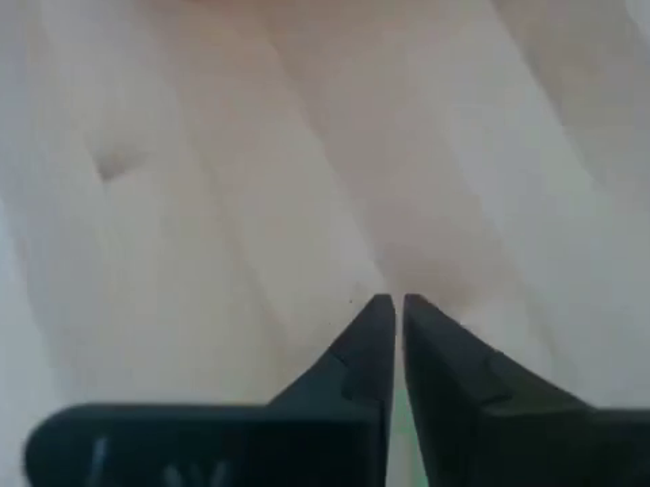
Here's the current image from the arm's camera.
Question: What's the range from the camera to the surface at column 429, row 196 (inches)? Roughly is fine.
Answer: 7 inches.

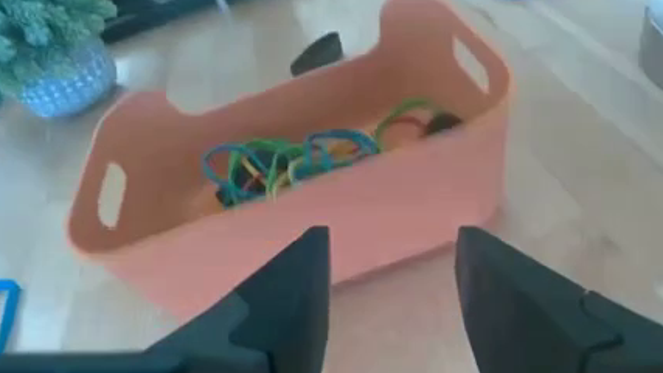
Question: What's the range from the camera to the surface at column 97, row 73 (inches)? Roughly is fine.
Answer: 19 inches.

